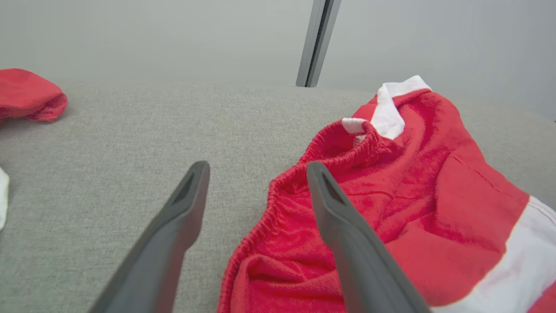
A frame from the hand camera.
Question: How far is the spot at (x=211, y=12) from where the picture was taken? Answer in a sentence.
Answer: The camera is separated from the spot at (x=211, y=12) by 57.0 cm.

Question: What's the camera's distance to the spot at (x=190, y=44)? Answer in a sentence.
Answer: Seen from the camera, the spot at (x=190, y=44) lies at a depth of 60.4 cm.

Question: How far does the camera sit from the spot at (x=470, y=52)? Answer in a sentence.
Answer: The picture puts the spot at (x=470, y=52) at a depth of 74.3 cm.

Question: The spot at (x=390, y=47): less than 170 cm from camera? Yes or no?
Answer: yes

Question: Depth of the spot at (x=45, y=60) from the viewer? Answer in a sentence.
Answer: The distance from the camera to the spot at (x=45, y=60) comes out to 56.2 cm.

